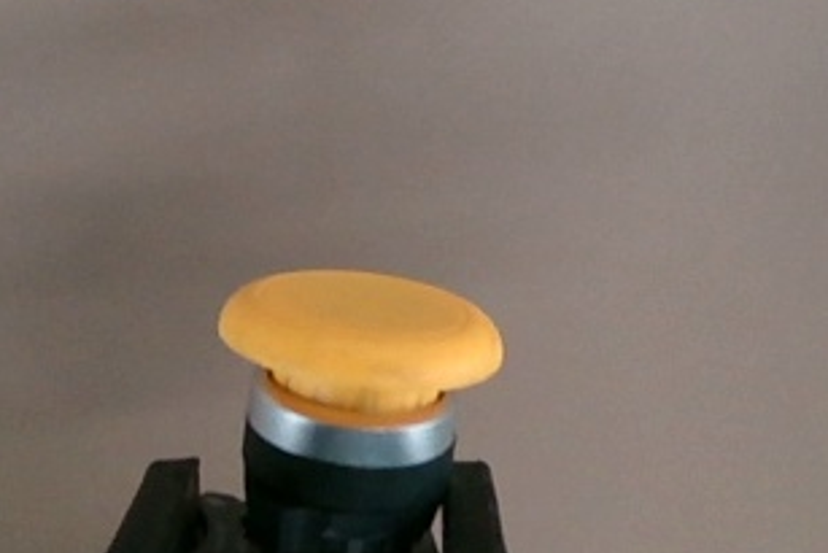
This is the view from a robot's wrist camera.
* **length (the button):** 39 millimetres.
